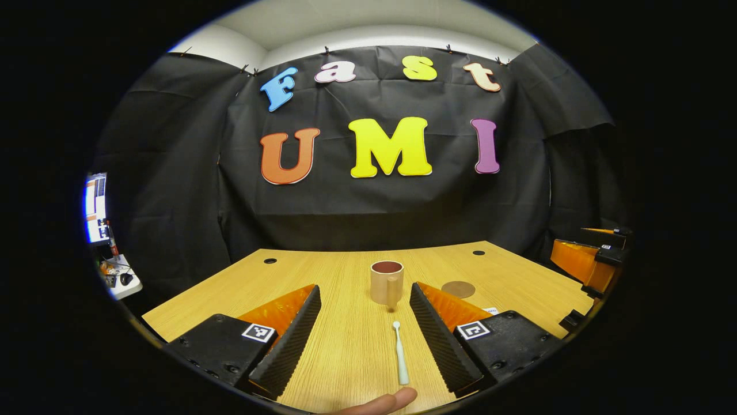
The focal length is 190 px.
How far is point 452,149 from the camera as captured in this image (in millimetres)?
695

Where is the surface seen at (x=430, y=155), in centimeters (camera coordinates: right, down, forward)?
(27.6, -27.1, 71.4)

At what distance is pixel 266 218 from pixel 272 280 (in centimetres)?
37.0

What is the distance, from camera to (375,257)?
2.192 ft

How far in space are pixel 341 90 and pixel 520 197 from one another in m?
1.045

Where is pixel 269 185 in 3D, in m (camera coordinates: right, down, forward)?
(-0.429, -0.129, 0.730)

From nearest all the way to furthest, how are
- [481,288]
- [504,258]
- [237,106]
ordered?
1. [481,288]
2. [504,258]
3. [237,106]

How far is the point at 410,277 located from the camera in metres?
0.489

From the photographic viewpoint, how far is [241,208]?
731mm

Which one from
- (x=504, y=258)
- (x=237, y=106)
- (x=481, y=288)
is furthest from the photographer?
(x=237, y=106)

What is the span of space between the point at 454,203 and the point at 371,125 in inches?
20.69

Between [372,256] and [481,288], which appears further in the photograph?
[372,256]

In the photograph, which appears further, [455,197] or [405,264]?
[455,197]

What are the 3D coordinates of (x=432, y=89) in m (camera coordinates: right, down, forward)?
(0.330, -0.694, 0.681)

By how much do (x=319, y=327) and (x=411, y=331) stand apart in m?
0.174

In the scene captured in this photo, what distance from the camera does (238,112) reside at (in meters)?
0.673

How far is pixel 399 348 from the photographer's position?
0.219 m

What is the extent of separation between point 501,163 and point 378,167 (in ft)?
1.947

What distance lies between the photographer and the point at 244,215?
2.427 feet

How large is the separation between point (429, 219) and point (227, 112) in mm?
1225

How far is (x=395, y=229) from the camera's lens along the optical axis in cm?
74.5

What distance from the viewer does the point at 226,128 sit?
2.158ft

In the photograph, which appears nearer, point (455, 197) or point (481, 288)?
point (481, 288)
